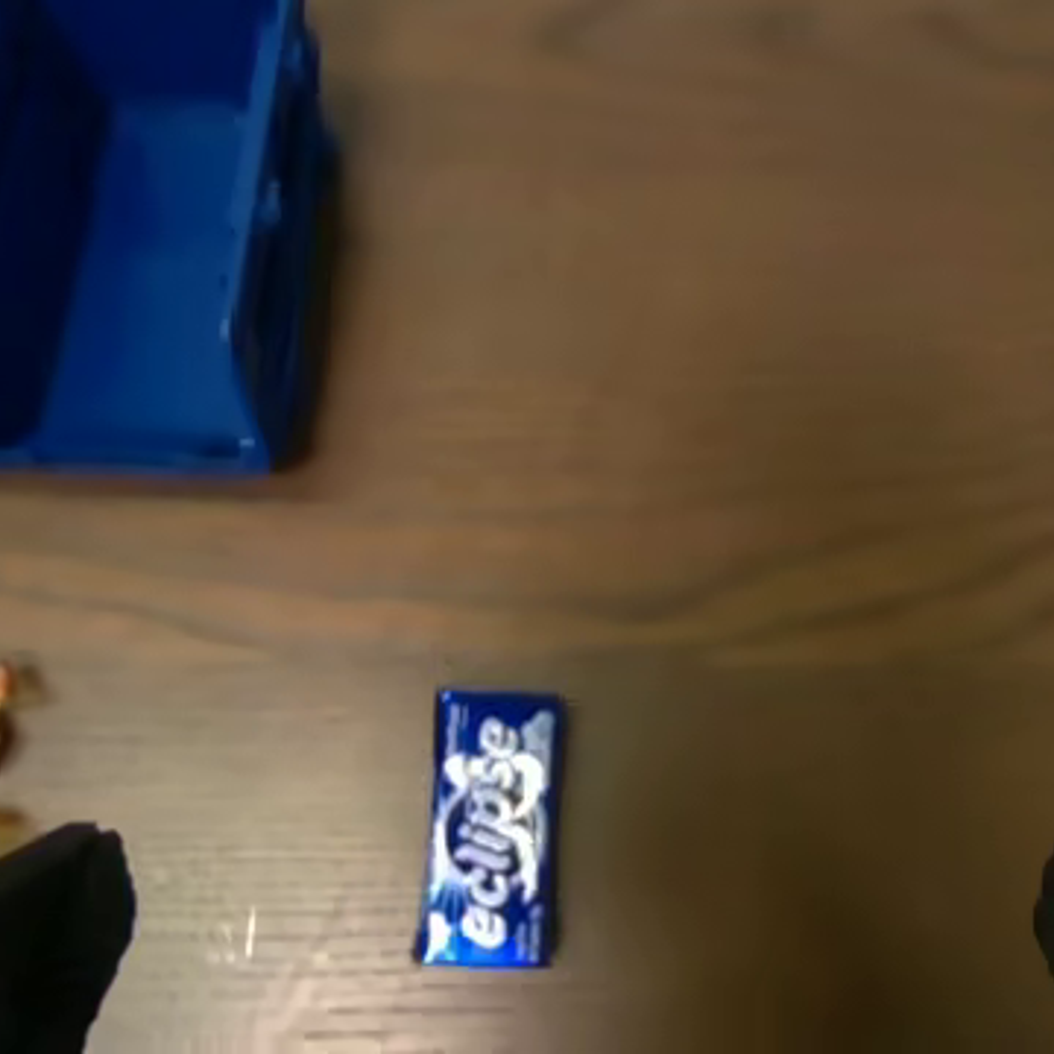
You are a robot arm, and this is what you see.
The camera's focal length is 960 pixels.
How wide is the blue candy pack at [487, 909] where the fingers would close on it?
3.4 cm.

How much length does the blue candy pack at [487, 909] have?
7.6 cm.

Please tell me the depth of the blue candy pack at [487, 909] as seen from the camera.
26.6 cm.

